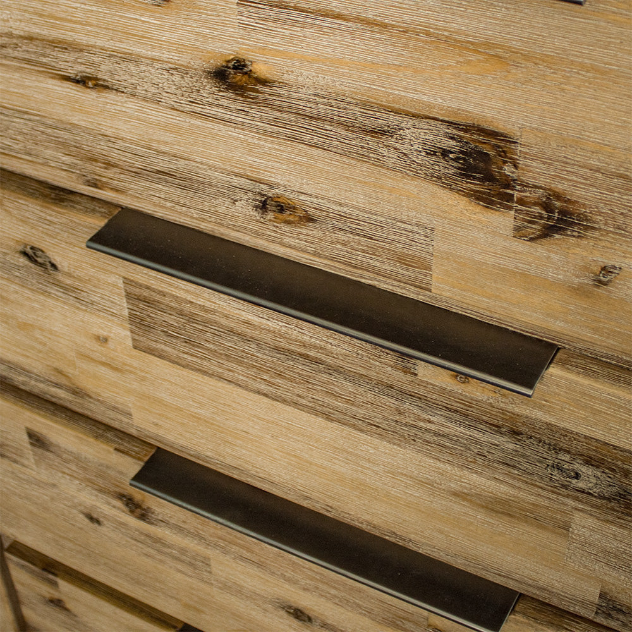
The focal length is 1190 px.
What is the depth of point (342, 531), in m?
0.721
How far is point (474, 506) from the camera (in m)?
0.648
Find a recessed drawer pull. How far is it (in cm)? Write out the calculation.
Location: (330, 301)
Edge pixels: (103, 228), (542, 370)
Size in pixels = √((542 - 103)² + (370 - 228)²) = 461 px
Actual size ≈ 24.0 cm
Distance from the camera = focal length · actual size / size in pixels = 1190 · 24.0 / 461 = 62.0 cm
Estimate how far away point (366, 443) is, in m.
0.666
